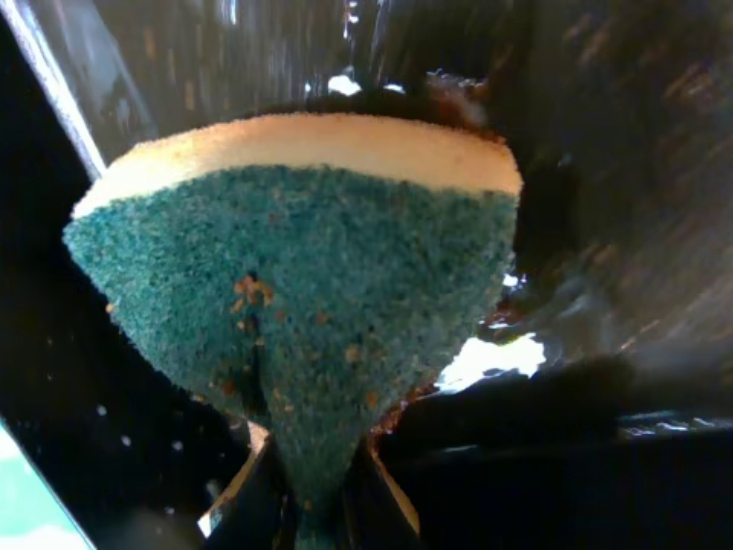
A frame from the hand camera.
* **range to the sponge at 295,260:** 2.6 in
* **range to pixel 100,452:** 3.9 in
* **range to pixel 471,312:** 2.8 in
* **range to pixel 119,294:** 2.8 in
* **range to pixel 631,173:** 3.5 in
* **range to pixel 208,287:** 2.7 in
